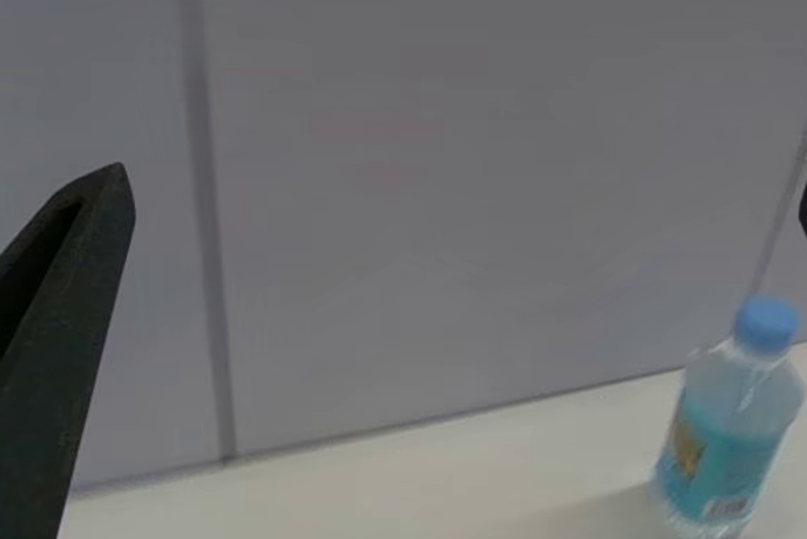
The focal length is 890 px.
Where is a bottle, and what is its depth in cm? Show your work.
Pixel: (729, 440)
Opposite edges: (680, 394), (781, 441)
Size in pixels = sqrt((781 - 680)^2 + (441 - 394)^2) = 111 px
Actual size: about 6.1 cm
Depth = focal length * actual size / size in pixels = 890 * 6.1 / 111 = 48.9 cm
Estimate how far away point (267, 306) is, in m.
0.55
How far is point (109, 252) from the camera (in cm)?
11.2
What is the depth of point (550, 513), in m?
0.60
